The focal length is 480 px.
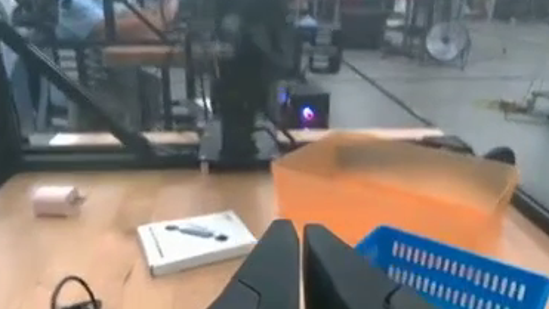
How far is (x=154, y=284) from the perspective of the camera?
1.526 ft

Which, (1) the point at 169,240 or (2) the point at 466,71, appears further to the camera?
(2) the point at 466,71

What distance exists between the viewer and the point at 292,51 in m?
0.53

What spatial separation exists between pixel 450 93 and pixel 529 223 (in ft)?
12.99

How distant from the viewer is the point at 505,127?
3.76 meters

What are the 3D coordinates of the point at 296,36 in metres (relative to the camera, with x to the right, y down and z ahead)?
(0.024, -0.131, 0.547)

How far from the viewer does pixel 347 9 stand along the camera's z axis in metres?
4.11

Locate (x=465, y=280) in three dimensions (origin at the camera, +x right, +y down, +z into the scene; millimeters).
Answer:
(170, 112, 430)

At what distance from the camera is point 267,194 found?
2.198 ft

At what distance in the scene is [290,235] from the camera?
0.10 metres

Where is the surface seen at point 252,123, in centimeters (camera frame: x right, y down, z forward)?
(-3.4, -4.7, 74.3)

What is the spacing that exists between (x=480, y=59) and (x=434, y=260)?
417.5cm

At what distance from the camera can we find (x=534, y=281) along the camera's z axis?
0.40 metres

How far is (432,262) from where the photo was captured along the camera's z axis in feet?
1.46

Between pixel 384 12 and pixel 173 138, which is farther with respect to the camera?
pixel 384 12

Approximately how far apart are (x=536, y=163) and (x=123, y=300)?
3195 mm

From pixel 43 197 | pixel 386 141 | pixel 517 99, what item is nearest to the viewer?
pixel 43 197

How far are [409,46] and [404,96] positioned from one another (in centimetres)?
42.6

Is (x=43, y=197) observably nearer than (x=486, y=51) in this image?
Yes

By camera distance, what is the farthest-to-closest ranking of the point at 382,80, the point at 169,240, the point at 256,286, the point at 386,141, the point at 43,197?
the point at 382,80 > the point at 386,141 > the point at 43,197 > the point at 169,240 > the point at 256,286

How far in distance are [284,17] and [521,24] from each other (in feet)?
13.75

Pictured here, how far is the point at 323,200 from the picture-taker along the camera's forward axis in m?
0.56

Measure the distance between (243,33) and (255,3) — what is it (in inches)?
1.37
